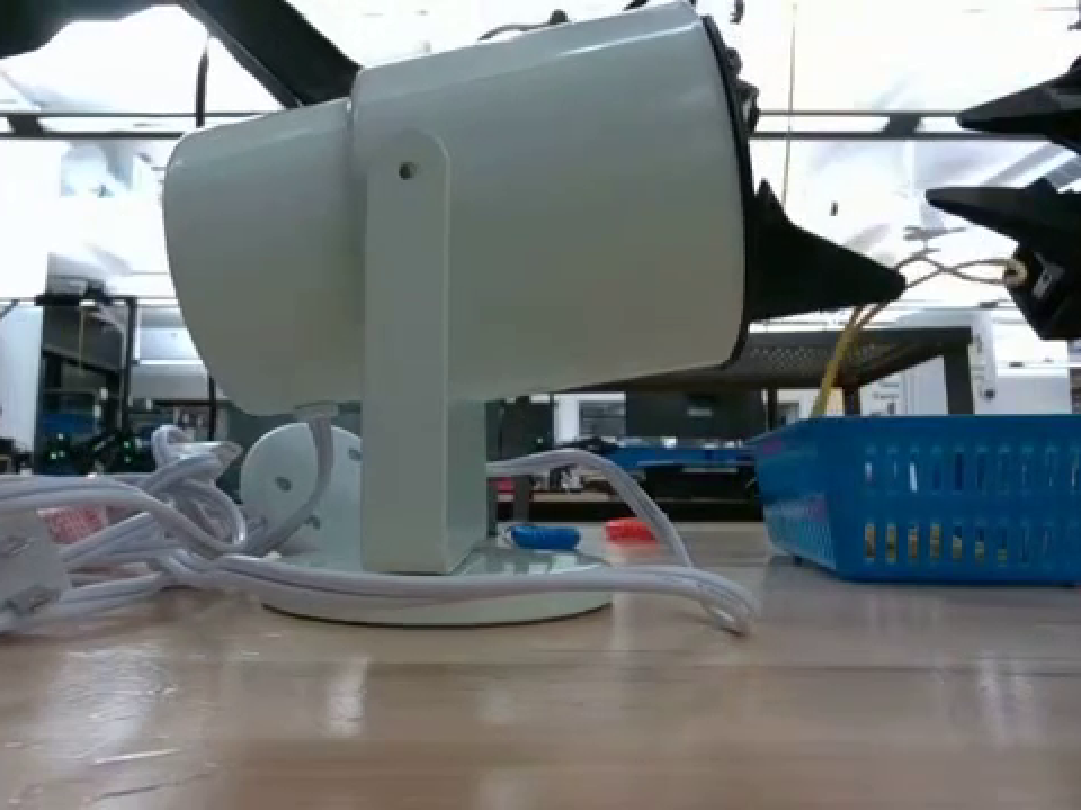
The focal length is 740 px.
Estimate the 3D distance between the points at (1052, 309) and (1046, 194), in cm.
6.7
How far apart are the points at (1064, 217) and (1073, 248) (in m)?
0.018
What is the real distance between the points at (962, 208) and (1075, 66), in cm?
11.4
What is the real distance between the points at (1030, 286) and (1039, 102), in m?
0.131
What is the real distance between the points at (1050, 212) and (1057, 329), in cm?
6.4
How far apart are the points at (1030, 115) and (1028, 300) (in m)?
0.125
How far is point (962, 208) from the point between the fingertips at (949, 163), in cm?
2.4
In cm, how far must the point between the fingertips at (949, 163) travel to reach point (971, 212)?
2.8
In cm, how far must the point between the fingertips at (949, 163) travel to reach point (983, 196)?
3.1
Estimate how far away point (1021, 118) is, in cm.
33.0
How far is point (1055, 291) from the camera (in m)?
0.401
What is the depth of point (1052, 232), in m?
0.356
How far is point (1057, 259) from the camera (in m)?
0.363
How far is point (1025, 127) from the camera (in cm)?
33.1
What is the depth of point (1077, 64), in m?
0.389
